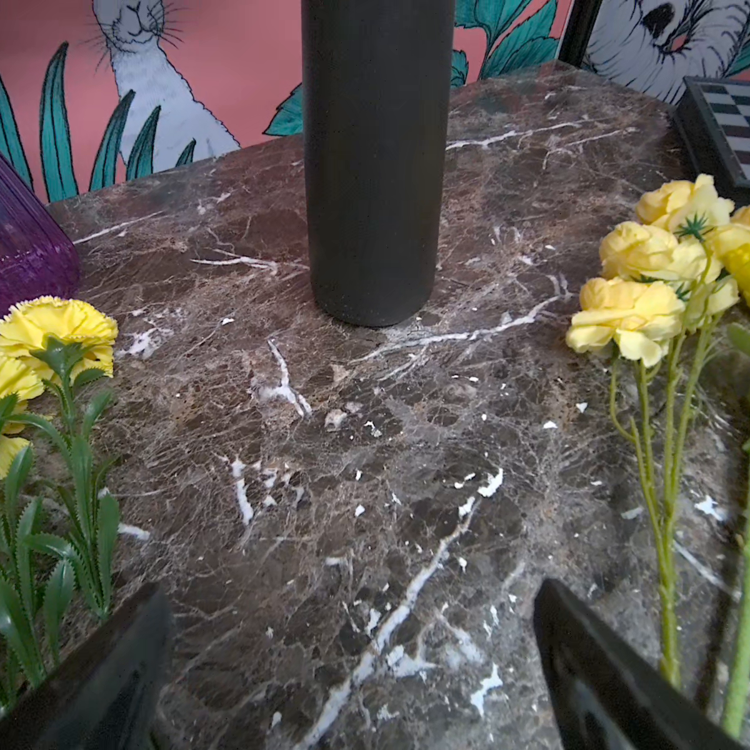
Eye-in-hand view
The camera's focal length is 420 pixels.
**Question:** If the yellow flower at column 631, row 314 and the black cylinder at column 377, row 45 were packed into a tray keeping their left-to-right order from the photo, which end would the black cylinder at column 377, row 45 go in, right or left?
**Answer:** left

**Question:** An instruction says 'move ___ from the yellow flower at column 631, row 314 to reach the black cylinder at column 377, row 45' in the camera's view. Which word would make it wrong, left or right?
**Answer:** right

